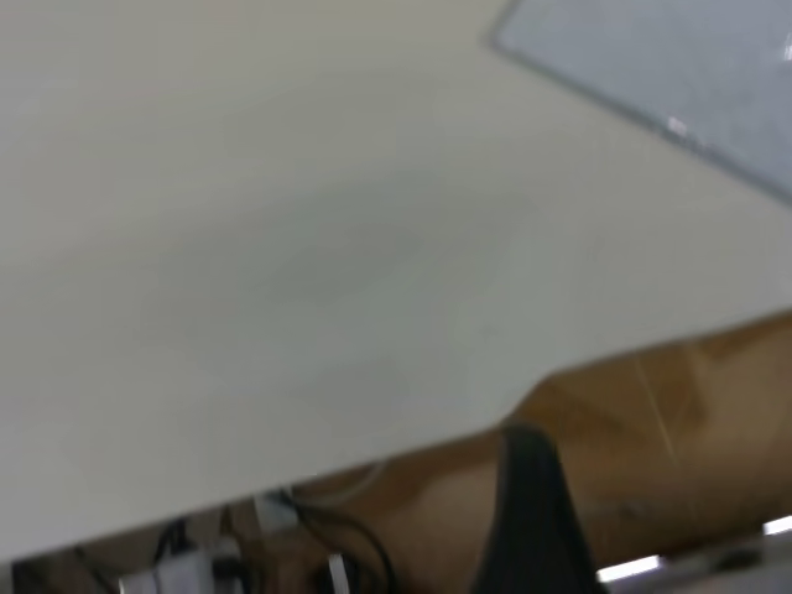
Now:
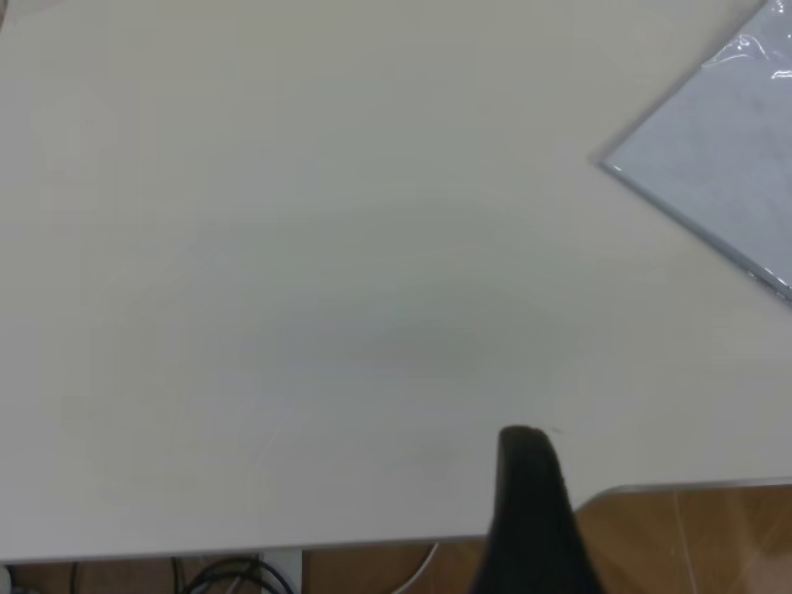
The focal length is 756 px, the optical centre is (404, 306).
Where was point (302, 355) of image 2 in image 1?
[228, 306]
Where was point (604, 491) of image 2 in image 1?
[545, 377]
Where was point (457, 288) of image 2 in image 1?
[369, 205]
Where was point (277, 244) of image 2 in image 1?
[175, 194]
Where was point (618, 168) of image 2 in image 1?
[509, 44]
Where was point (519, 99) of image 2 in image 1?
out of view
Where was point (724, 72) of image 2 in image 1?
out of view
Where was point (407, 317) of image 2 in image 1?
[326, 245]
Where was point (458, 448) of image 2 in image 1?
[401, 366]
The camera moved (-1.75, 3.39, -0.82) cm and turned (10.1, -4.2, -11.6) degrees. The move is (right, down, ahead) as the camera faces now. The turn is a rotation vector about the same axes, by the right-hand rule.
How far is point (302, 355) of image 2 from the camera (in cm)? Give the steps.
Match in image 1: (228, 306)
Lens distortion: small
Without the rotation = (228, 306) rotated by (-10.1, 4.2, 11.6) degrees = (274, 409)
Parallax in y = 409 - 355 = 54 px
Pixels from centre = 409 - 306 = 103 px
Depth = (focal length · move down - pixels from centre · move ahead) / parallax = (756 · 3.39 - 103 · (-0.82)) / 54 = (2562.84 - (-84.46)) / 54 = 2647.3 / 54 = 49.0 cm
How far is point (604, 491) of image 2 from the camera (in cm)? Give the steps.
Match in image 1: (545, 377)
Lens distortion: small
Without the rotation = (545, 377) rotated by (-10.1, 4.2, 11.6) degrees = (577, 551)
Parallax in y = 551 - 491 = 60 px
Pixels from centre = 551 - 306 = 245 px
Depth = (focal length · move down - pixels from centre · move ahead) / parallax = (756 · 3.39 - 245 · (-0.82)) / 60 = (2562.84 - (-200.9)) / 60 = 2763.74 / 60 = 46.1 cm
